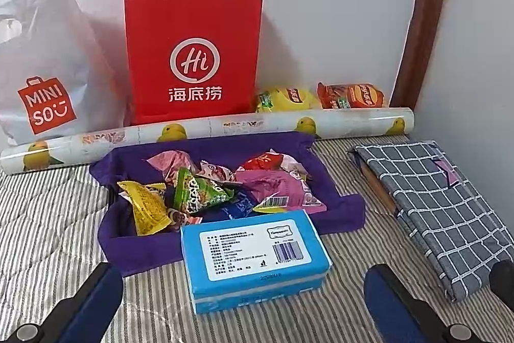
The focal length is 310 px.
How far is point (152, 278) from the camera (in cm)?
36.3
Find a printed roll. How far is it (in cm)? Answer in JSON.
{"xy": [208, 131], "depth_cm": 53.8}
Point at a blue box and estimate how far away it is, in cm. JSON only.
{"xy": [254, 259], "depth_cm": 32.9}
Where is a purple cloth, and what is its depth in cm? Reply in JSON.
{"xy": [126, 249], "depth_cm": 35.4}
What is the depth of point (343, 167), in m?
0.570
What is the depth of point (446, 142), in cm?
69.3
